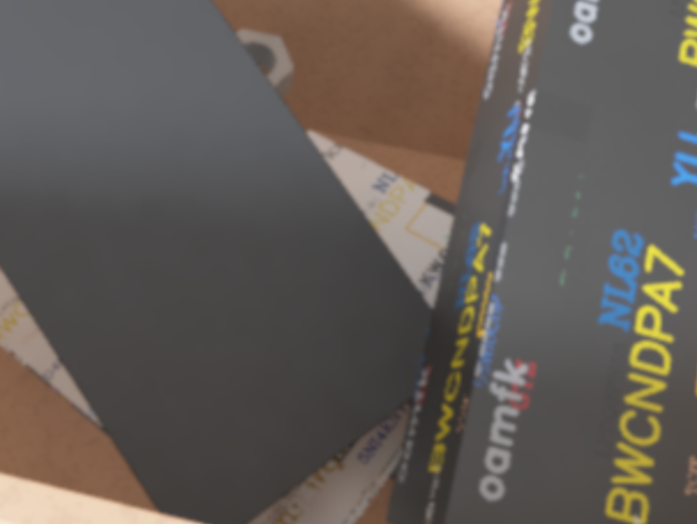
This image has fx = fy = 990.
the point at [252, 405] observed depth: 12.6 inches
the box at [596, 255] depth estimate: 11.0 inches
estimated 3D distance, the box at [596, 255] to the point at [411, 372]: 3.2 inches
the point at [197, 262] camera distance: 12.8 inches
